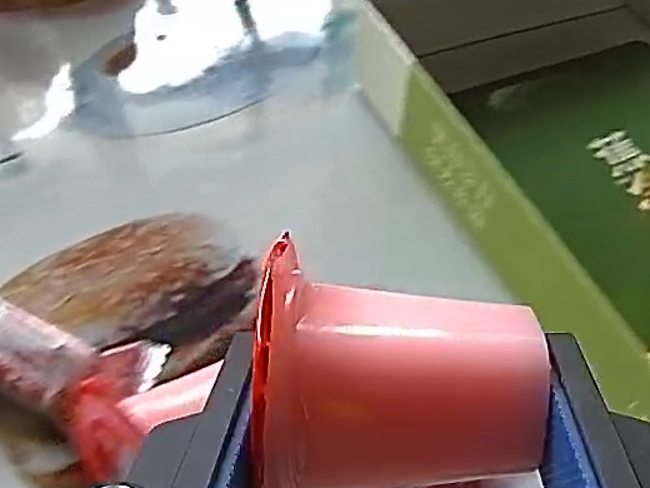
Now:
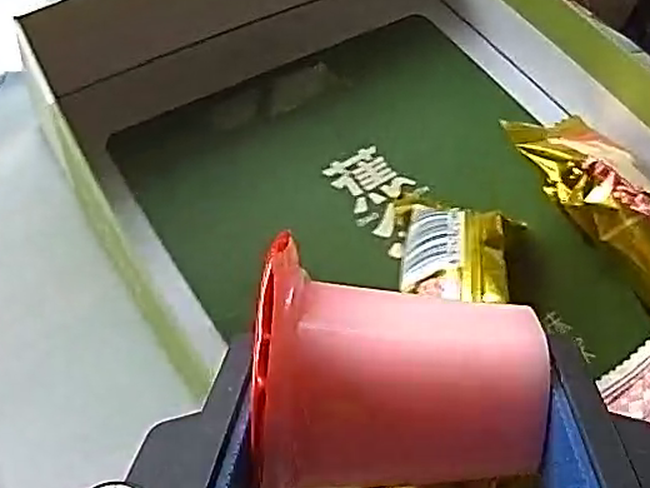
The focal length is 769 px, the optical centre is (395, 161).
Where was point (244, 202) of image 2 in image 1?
[530, 161]
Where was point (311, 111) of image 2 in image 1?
[573, 102]
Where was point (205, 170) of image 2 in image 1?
[498, 136]
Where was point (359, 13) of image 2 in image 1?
[596, 34]
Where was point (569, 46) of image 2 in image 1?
out of view
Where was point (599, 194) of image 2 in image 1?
out of view
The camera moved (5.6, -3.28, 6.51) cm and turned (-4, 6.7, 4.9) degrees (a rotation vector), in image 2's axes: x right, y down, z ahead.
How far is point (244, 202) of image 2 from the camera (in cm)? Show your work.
Match in image 1: (530, 161)
Lens distortion: small
With the camera's turn undone = (530, 161) rotated by (4, -6.7, -4.9) degrees = (436, 100)
Disparity in x = 436 - 244 = 192 px
Pixels from centre = 436 - 395 = 41 px
Depth = (focal length * move right - pixels from centre * move ahead) / disparity = (769 * 5.6 - 41 * 6.51) / 192 = (4306.4 - 266.91) / 192 = 4039.49 / 192 = 21.0 cm
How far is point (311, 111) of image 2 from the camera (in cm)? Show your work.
Match in image 1: (573, 102)
Lens distortion: small
With the camera's turn undone = (573, 102) rotated by (4, -6.7, -4.9) degrees = (474, 38)
Disparity in x = 474 - 311 = 163 px
Pixels from centre = 474 - 395 = 79 px
Depth = (focal length * move right - pixels from centre * move ahead) / disparity = (769 * 5.6 - 79 * 6.51) / 163 = (4306.4 - 514.29) / 163 = 3792.11 / 163 = 23.3 cm
